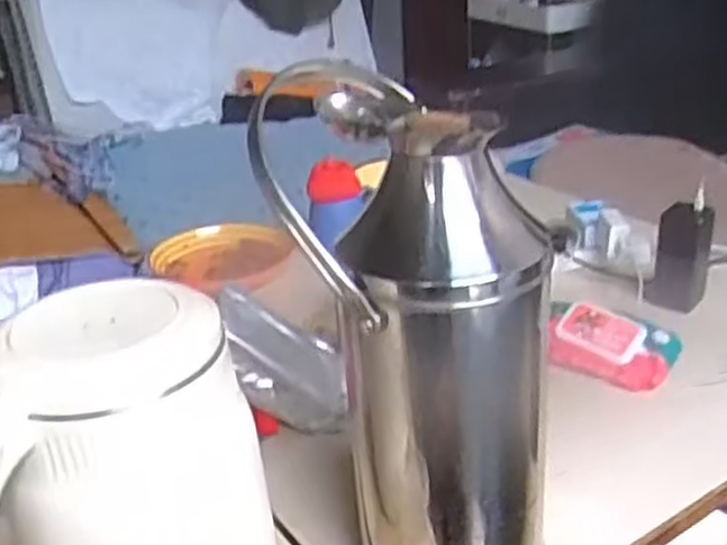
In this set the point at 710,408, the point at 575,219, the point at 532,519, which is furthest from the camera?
the point at 575,219

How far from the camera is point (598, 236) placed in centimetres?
118.5

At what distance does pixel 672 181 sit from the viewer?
216.0 cm

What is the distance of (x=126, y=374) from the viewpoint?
0.474 meters

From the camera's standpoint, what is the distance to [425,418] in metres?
0.601

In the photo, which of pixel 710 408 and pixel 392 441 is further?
pixel 710 408

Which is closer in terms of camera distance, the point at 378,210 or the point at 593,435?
the point at 378,210

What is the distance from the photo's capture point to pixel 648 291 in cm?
113.9

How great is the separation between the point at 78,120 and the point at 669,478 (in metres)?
1.682

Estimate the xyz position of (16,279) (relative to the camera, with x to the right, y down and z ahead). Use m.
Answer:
(-0.599, 0.013, 1.528)

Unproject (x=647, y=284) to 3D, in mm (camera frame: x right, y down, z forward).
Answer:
(383, 17, 1132)

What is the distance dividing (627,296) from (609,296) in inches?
1.22

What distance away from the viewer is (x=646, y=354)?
3.136 ft

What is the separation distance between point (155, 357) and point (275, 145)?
3.648ft

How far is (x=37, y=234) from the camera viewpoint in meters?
1.643

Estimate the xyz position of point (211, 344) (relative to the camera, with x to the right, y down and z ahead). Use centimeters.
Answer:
(-8.6, 4.1, 49.3)

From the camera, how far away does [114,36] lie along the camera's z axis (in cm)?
212.1

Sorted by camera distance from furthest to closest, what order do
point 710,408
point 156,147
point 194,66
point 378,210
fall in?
point 194,66
point 156,147
point 710,408
point 378,210

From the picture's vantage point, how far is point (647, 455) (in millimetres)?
902

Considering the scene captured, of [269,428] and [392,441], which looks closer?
[392,441]

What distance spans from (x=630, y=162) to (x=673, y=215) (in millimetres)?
1261

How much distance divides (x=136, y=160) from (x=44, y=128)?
31.6cm

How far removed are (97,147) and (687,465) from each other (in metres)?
1.584
